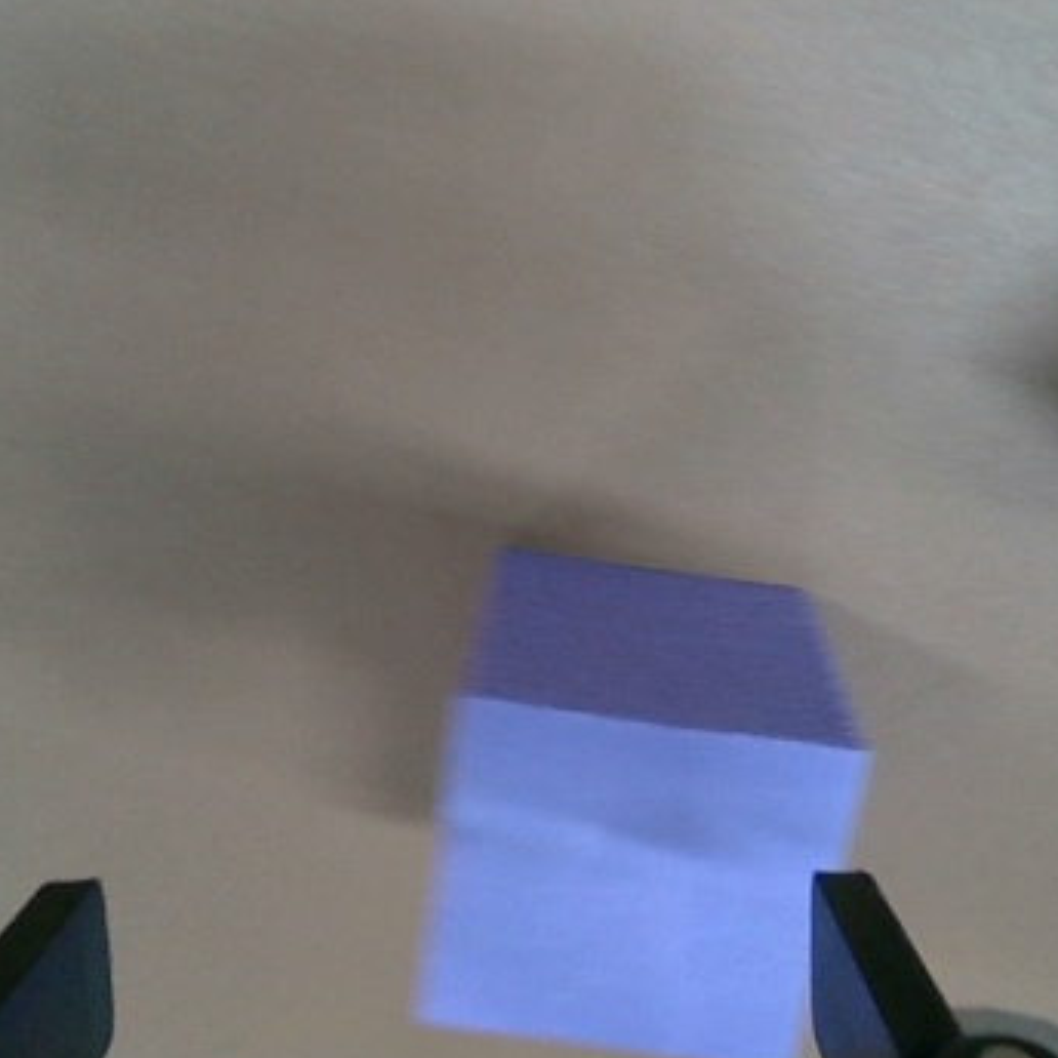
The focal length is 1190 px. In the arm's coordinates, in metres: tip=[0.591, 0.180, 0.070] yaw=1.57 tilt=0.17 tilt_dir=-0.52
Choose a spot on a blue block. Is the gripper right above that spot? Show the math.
Blue block: pixel (659, 758)
Going straight down, the gripper lands at: (479, 819)
Gap right in the picture ≈ 0.027 m
Gap up in the picture ≈ 0.011 m
Picture right, in the arm's axes = (cos(yaw), sin(yaw)) = (cos(1.57), sin(1.57)) = (0.001, 1.000)
Picture up, in the arm's axes = (-sin(yaw), cos(yaw)) = (-1.000, 0.001)
Move = gap right × picture right + gap up × picture up = 0.027 × (0.001, 1.000) + 0.011 × (-1.000, 0.001) = (-0.011, 0.027) m
New position = tip + move = (0.591, 0.180) + (-0.011, 0.027) = (0.580, 0.207) m
Distance to move = √((-0.011)² + 0.027²) = 0.029 m
Lined up (within 0.02 m)? 0.029 ≥ 0.02, so no
